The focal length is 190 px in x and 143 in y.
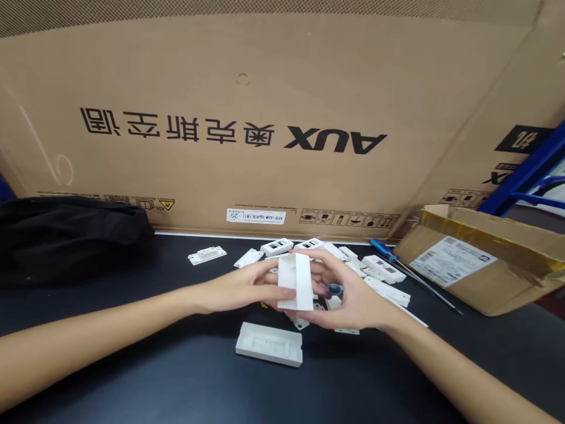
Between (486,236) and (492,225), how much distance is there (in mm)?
122

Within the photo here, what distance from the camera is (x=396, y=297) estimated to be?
37.9cm

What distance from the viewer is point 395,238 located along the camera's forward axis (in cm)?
57.1

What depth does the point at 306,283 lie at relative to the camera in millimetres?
219

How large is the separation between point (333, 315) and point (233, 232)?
0.318m

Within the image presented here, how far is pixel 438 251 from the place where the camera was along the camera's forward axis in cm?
43.9

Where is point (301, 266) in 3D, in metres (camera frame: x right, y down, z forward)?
(0.021, 0.086, 0.229)

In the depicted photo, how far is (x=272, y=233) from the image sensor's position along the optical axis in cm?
48.7

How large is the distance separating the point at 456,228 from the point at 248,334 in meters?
0.431

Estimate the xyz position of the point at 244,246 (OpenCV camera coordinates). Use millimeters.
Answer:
(-96, 115, 458)

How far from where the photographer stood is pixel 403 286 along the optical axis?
44.2cm

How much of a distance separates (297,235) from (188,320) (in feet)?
1.092

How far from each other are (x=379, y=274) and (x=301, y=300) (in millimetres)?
293

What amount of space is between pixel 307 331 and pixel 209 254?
0.242 meters

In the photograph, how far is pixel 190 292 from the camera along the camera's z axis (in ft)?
0.663

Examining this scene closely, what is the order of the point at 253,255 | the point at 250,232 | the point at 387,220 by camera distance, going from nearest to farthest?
the point at 253,255
the point at 250,232
the point at 387,220

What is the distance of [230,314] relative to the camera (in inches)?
11.28

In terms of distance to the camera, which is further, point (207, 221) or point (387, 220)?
point (387, 220)

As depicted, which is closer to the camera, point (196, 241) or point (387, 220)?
point (196, 241)

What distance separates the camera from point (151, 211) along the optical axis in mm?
413

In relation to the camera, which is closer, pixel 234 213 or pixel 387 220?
pixel 234 213

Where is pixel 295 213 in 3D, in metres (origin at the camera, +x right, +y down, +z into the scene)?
(0.028, 0.006, 0.475)

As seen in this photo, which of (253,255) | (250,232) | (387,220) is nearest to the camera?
(253,255)
